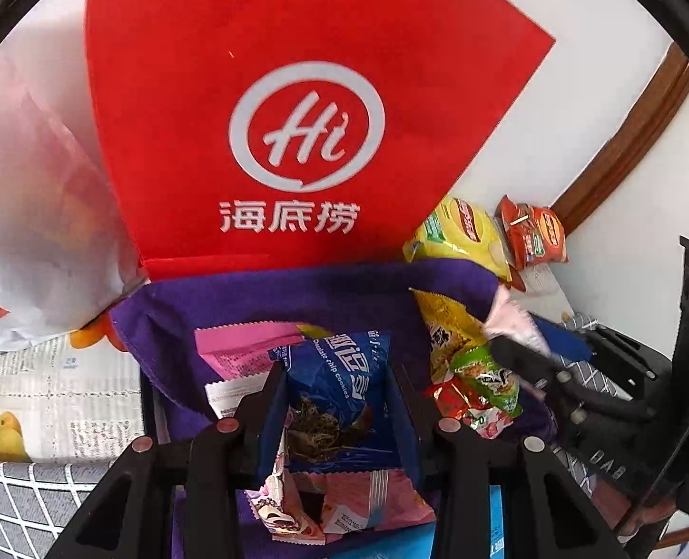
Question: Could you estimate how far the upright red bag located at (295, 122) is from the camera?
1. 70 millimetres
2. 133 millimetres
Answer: 2

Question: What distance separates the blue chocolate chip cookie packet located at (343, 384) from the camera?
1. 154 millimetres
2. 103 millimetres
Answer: 2

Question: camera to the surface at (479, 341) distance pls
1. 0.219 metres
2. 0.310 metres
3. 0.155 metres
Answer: 1

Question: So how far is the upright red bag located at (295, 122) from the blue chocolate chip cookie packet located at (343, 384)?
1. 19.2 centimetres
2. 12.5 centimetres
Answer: 2

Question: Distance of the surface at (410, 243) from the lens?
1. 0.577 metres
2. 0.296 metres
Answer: 2

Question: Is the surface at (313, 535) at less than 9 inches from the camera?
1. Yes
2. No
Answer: 1

